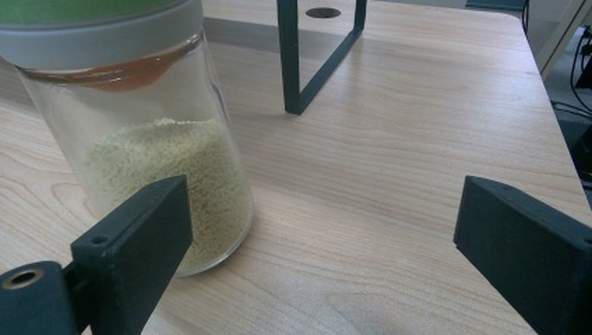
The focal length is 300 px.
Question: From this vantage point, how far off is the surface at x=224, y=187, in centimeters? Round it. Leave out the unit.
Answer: 8

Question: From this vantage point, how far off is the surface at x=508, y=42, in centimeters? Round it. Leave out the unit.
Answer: 24

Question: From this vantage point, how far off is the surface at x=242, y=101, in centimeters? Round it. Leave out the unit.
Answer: 18

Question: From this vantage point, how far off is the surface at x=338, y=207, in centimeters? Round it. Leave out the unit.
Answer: 12

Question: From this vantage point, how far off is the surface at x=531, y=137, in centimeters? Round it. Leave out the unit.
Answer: 15

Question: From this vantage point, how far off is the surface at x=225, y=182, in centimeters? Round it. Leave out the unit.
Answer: 8

